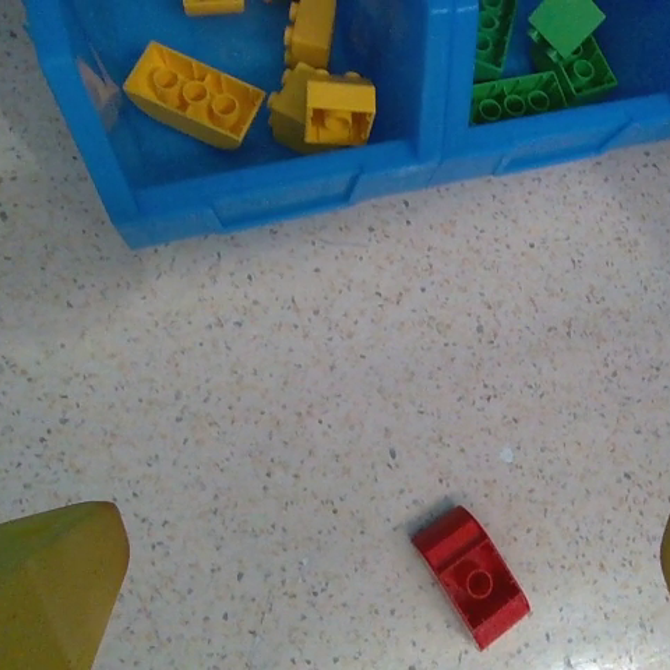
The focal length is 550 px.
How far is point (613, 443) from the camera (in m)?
0.310
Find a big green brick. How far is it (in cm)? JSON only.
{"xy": [497, 27], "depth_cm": 32.1}
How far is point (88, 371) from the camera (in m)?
0.267
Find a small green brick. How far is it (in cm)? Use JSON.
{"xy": [561, 24], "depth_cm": 30.3}
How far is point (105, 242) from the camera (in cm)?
28.1
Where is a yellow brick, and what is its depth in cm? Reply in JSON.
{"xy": [180, 91], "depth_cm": 28.1}
